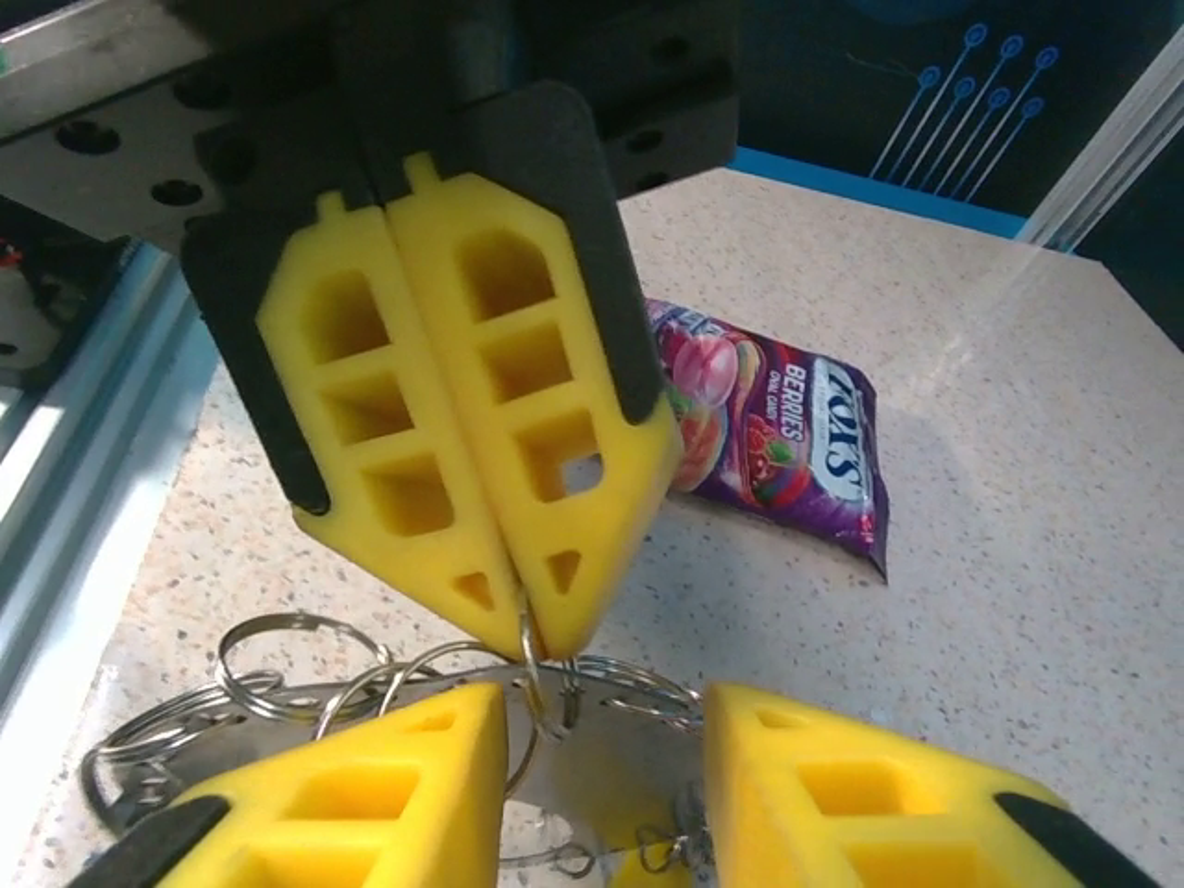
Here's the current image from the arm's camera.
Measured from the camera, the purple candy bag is 13.5 in away.
